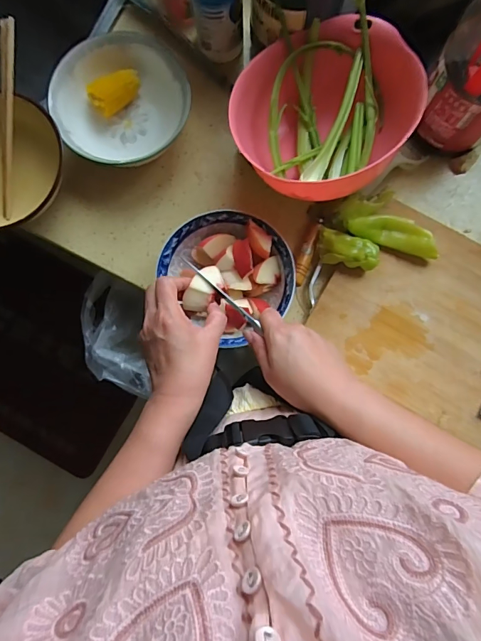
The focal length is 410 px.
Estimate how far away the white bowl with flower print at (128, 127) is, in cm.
55.5
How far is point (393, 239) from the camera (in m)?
0.51
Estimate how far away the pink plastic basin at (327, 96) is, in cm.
50.8
